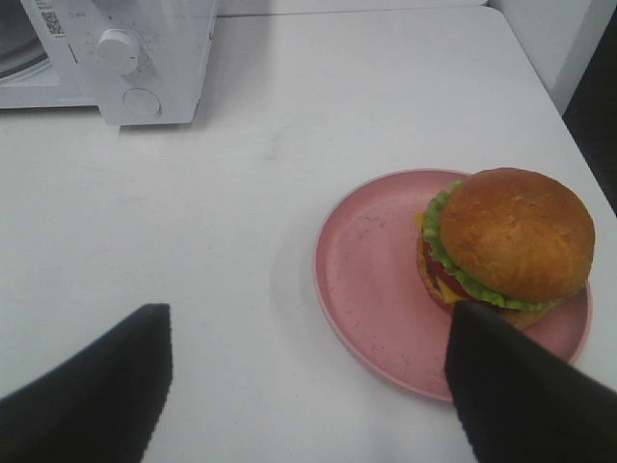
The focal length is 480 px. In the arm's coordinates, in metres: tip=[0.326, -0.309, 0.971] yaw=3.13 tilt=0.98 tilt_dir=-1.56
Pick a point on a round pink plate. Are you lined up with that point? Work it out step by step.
Round pink plate: pixel (372, 271)
Going straight down, the gripper lands: below the image
Error right in the image ≈ 0.050 m
Error up in the image ≈ 0.146 m
Image right, in the arm's axes = (cos(yaw), sin(yaw)) = (cos(3.13), sin(3.13)) = (-1.000, 0.012)
Image up, in the arm's axes = (-sin(yaw), cos(yaw)) = (-0.012, -1.000)
Move = error right × image right + error up × image up = 0.050 × (-1.000, 0.012) + 0.146 × (-0.012, -1.000) = (-0.052, -0.145) m
New position = tip + move = (0.326, -0.309) + (-0.052, -0.145) = (0.274, -0.454) m
Length of the move = √((-0.052)² + (-0.145)²) = 0.154 m
Lined up (within 0.02 m)? 0.154 ≥ 0.02, so no
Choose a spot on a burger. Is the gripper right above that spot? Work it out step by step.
Burger: pixel (510, 236)
Going straight down, the gripper lands: below the image
Error right in the image ≈ 0.119 m
Error up in the image ≈ 0.109 m
Image right, in the arm's axes = (cos(yaw), sin(yaw)) = (cos(3.13), sin(3.13)) = (-1.000, 0.012)
Image up, in the arm's axes = (-sin(yaw), cos(yaw)) = (-0.012, -1.000)
Move = error right × image right + error up × image up = 0.119 × (-1.000, 0.012) + 0.109 × (-0.012, -1.000) = (-0.120, -0.108) m
New position = tip + move = (0.326, -0.309) + (-0.120, -0.108) = (0.206, -0.417) m
Length of the move = √((-0.120)² + (-0.108)²) = 0.161 m
Lined up (within 0.02 m)? 0.161 ≥ 0.02, so no
